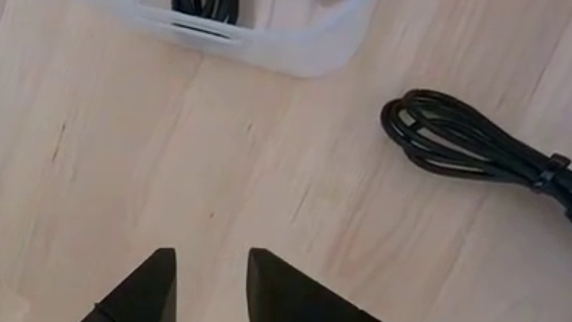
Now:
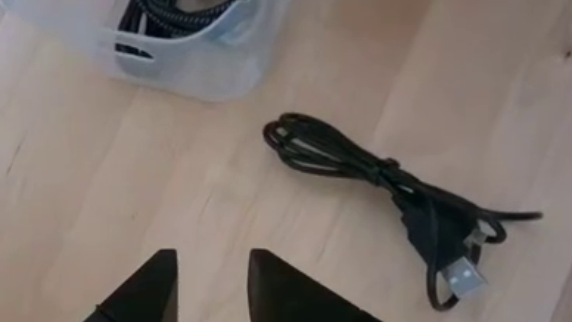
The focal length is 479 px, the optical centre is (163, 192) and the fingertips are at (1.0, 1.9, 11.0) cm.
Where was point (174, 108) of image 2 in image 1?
[254, 81]
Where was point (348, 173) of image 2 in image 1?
[498, 176]
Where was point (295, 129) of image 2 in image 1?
[424, 115]
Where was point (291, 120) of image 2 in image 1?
[418, 100]
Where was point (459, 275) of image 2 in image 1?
out of view
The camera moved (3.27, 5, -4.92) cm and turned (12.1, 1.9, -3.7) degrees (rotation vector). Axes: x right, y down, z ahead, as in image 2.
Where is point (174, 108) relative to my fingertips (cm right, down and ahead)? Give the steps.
In image 1: (254, 81)
Lens distortion: small
With the camera's turn undone = (254, 81) rotated by (-12.1, -1.9, 3.7) degrees = (239, 190)
Shift in y = 190 − 108 = 82 px
Pixels from centre = 190 − 192 = -2 px
Depth = (focal length × move down − pixels from centre × move ahead) / shift = (479 × 5 − (-2) × (-4.92)) / 82 = (2395 − 9.84) / 82 = 2385.16 / 82 = 29.1 cm
Right of the camera = (x − centre x) × depth / focal length = (174 − 163) × 29.1 / 479 = 0.7 cm
Down from the camera = (y − centre y) × depth / focal length = (108 − 192) × 29.1 / 479 = -5.1 cm
Offset = (right, down, depth) − fingertips = (0.7, -5.1, 29.1) − (1.0, 1.9, 11.0) = (-0.3, -7.0, 18.1) cm
Between the fingers? no
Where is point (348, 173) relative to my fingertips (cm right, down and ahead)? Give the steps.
In image 1: (498, 176)
Lens distortion: small
With the camera's turn undone = (498, 176) rotated by (-12.1, -1.9, 3.7) degrees = (478, 299)
Shift in x = 478 − 348 = 130 px
Pixels from centre = 478 − 163 = 315 px
Depth = (focal length × move right − pixels from centre × move ahead) / shift = (479 × 3.27 − 315 × (-4.92)) / 130 = (1566.33 − (-1549.8)) / 130 = 3116.13 / 130 = 24.0 cm
Right of the camera = (x − centre x) × depth / focal length = (348 − 163) × 24.0 / 479 = 9.3 cm
Down from the camera = (y − centre y) × depth / focal length = (173 − 192) × 24.0 / 479 = -1.0 cm
Offset = (right, down, depth) − fingertips = (9.3, -1.0, 24.0) − (1.0, 1.9, 11.0) = (8.3, -2.9, 13.0) cm
Between the fingers? no
